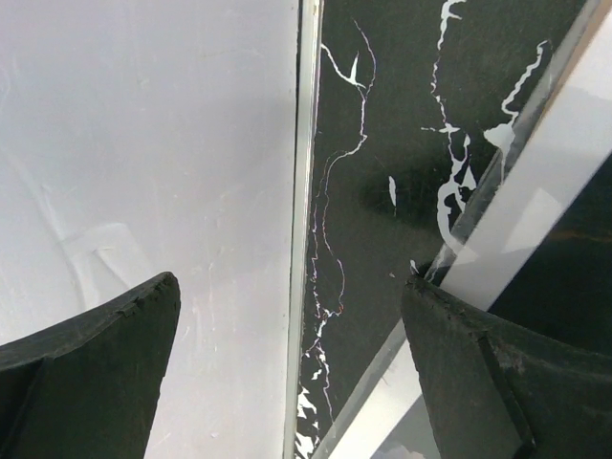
> Estimate the distance from the camera to the spot at (x=463, y=109). In cm, please.
11.9 cm
> What depth would a depth sensor at the camera report for the spot at (x=471, y=71)? In cm, please.
11.4 cm
> Please tell me the depth of the spot at (x=408, y=288) as seen from the camera. In cm, please.
14.6 cm
> Looking at this photo, what's the depth of the spot at (x=127, y=31)? In cm, please.
14.4 cm
> Measure the straight-line distance from the spot at (x=369, y=415) to the spot at (x=395, y=154). In cm, please.
12.2 cm
> The spot at (x=369, y=415) — depth? In cm, please.
18.9 cm
> Could you figure out which of the spot at (x=395, y=154) and the spot at (x=533, y=74) is farther away?
the spot at (x=395, y=154)
